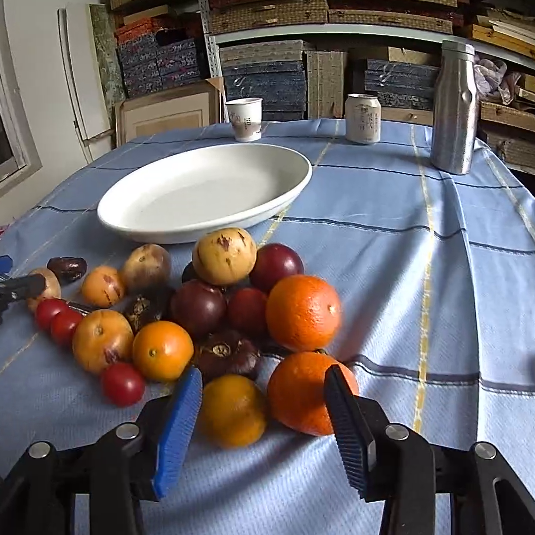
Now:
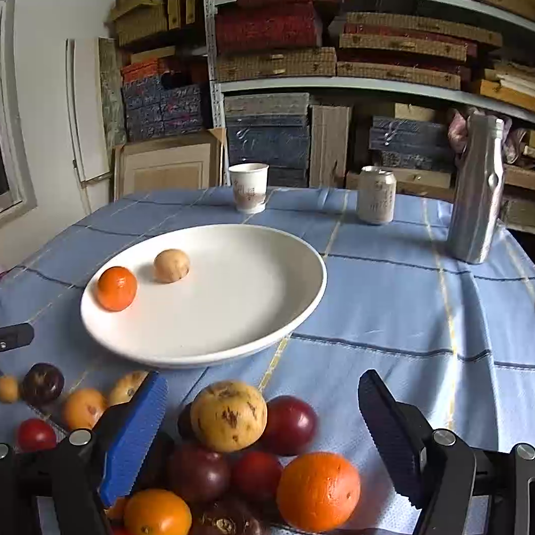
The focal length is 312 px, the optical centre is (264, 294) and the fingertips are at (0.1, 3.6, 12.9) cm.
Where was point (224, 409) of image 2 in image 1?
[218, 237]
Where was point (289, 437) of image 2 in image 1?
[276, 274]
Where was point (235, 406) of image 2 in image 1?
[228, 233]
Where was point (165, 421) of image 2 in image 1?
[171, 285]
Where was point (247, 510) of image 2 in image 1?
[239, 334]
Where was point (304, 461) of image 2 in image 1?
[287, 283]
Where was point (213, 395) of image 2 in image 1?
[211, 232]
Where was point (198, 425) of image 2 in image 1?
[197, 258]
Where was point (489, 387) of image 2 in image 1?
[465, 257]
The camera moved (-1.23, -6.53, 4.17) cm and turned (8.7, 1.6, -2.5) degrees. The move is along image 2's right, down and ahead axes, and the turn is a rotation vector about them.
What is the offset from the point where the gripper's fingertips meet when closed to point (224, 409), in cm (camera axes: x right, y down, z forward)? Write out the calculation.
Match in image 1: (218, 237)
Lens distortion: small
Without the rotation = (218, 237) rotated by (-8.7, -1.6, 2.5) degrees = (211, 283)
Parallax in y = 283 - 409 = -126 px
Pixels from centre = 283 - 294 = -11 px
Depth = (focal length · move down - pixels from centre · move ahead) / parallax = (312 · (-6.53) - (-11) · 4.17) / (-126) = (-2037.36 - (-45.87)) / (-126) = -1991.49 / (-126) = 15.8 cm
Right of the camera ≈ -2.1 cm
Down from the camera ≈ 6.2 cm
Offset = (right, down, depth) - fingertips = (-2.1, 6.2, 15.8) - (0.1, 3.6, 12.9) = (-2.2, 2.6, 2.9) cm
Is that point where the fingertips would close? no
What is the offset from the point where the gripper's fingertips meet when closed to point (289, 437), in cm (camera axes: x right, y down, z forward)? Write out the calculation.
Match in image 1: (276, 274)
Lens distortion: too large to triangulate
Depth ≈ 16.8 cm
Right of the camera ≈ 1.5 cm
Down from the camera ≈ 8.3 cm
Offset = (right, down, depth) - fingertips = (1.5, 8.3, 16.8) - (0.1, 3.6, 12.9) = (1.4, 4.7, 3.9) cm
Is that point where the fingertips would close? no
